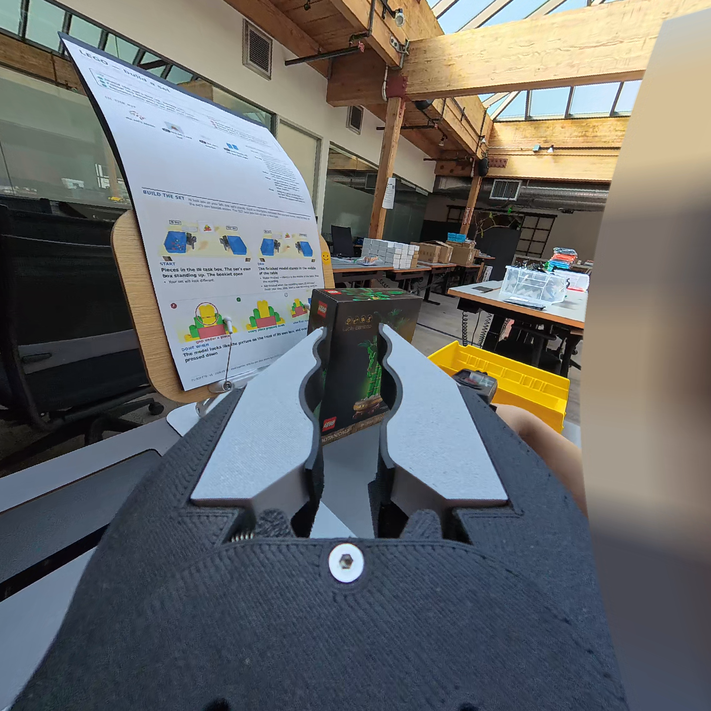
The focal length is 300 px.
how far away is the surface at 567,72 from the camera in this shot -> 3194 millimetres
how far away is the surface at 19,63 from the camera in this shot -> 2432 millimetres
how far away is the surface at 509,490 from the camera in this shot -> 65 millimetres
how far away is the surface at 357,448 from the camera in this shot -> 525 millimetres
